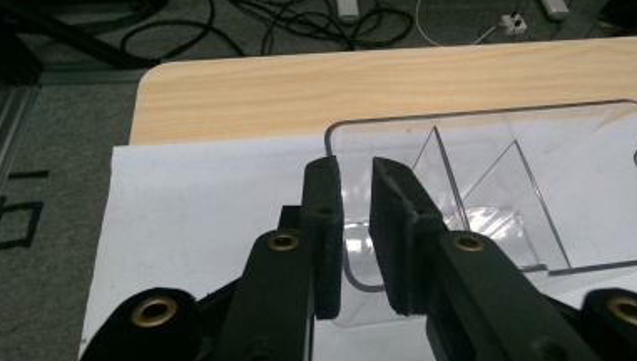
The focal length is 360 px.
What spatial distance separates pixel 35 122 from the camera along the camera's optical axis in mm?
1018

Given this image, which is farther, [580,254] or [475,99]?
[475,99]

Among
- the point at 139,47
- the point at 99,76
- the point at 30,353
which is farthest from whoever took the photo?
the point at 139,47

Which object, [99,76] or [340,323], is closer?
[340,323]

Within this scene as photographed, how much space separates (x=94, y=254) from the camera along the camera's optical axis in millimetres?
846

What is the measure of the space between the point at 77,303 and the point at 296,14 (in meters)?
1.066

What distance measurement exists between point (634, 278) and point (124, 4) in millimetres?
1508

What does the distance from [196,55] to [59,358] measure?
0.881 m

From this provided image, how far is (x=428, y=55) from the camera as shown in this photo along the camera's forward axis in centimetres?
31.5

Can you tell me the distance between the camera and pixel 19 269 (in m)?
0.826

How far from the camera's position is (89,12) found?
1260 millimetres

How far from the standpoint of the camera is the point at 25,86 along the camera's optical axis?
1.066 m

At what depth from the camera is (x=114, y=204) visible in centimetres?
22.7

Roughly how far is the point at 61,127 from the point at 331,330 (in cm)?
110.9

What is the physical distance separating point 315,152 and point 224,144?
0.062 m

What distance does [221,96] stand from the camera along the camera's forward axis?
0.294 meters

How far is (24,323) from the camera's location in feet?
2.538

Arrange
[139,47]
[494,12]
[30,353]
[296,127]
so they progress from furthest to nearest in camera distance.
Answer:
[494,12]
[139,47]
[30,353]
[296,127]

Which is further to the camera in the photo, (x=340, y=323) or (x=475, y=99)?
(x=475, y=99)

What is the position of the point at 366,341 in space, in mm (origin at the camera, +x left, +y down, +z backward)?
(-26, 86, -192)

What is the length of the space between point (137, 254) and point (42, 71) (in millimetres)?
1195

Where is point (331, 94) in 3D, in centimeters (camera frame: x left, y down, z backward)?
(-1.1, -7.0, -29.5)

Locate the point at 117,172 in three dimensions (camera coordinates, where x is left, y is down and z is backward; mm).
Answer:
(129, -5, -237)
